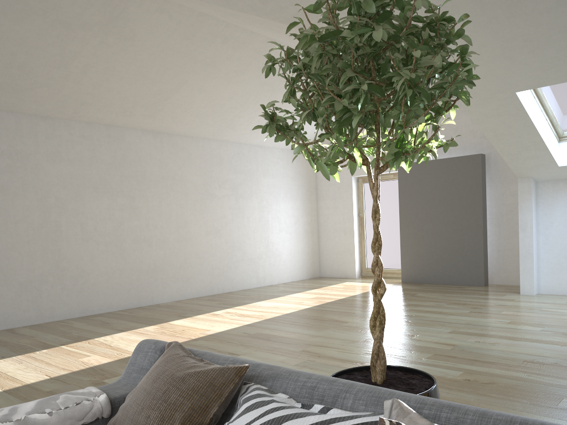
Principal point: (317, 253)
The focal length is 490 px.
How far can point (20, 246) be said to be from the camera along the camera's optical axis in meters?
6.38

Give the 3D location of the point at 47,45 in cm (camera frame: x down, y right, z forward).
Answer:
(-230, -299, 544)

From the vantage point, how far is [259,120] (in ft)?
28.4

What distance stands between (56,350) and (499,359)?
167 inches

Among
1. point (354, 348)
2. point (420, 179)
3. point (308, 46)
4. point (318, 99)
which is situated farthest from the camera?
point (420, 179)

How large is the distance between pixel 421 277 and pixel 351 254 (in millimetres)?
1873

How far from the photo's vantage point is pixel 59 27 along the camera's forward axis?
5.26 meters

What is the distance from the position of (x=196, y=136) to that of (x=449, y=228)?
15.4 feet

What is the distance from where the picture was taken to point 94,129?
7.13 m

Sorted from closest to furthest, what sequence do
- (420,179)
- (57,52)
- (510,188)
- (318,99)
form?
(318,99), (57,52), (510,188), (420,179)

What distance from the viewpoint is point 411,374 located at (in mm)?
1952

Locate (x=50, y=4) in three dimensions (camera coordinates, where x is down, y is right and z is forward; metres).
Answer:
(-2.50, -2.69, 4.94)

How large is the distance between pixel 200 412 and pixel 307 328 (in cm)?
403

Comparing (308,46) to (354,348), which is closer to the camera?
(308,46)

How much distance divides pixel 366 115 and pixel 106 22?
16.5ft

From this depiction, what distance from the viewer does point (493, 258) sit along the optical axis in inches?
336

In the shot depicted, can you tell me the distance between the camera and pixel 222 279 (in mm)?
8931

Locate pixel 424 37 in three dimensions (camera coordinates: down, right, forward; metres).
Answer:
(-0.65, 0.32, 1.49)

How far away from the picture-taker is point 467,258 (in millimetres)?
8509

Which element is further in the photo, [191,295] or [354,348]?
[191,295]

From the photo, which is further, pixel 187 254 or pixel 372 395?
pixel 187 254

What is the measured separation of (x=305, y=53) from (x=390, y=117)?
366mm

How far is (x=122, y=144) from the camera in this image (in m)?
7.46
